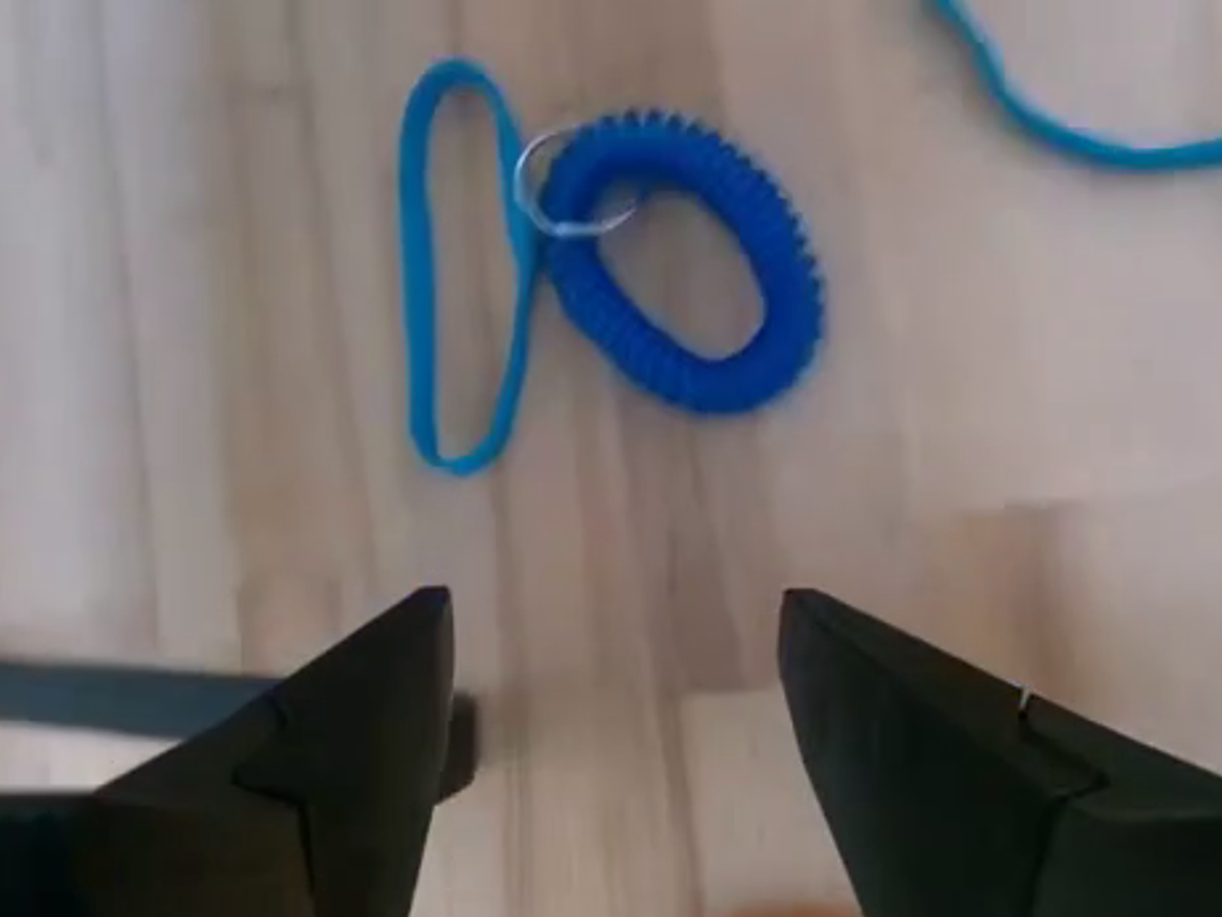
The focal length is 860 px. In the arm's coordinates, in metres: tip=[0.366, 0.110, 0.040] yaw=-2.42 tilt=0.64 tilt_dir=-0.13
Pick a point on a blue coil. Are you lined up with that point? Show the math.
Blue coil: at (653, 149)
Spot straight below the gripper: (714, 621)
Error right in the image: about -0.006 m
Error up in the image: about 0.081 m
Image right, in the arm's axes = (cos(yaw), sin(yaw)) = (cos(-2.42), sin(-2.42)) = (-0.751, -0.661)
Image up, in the arm's axes = (-sin(yaw), cos(yaw)) = (0.661, -0.751)
Move = error right * image right + error up * image up = -0.006 * (-0.751, -0.661) + 0.081 * (0.661, -0.751) = (0.058, -0.057) m
Goal = tip + move = (0.366, 0.110) + (0.058, -0.057) = (0.424, 0.053) m
Length of the move = sqrt(0.058^2 + (-0.057)^2) = 0.081 m
Lined up (within 0.02 m)? 0.081 >= 0.02, so no
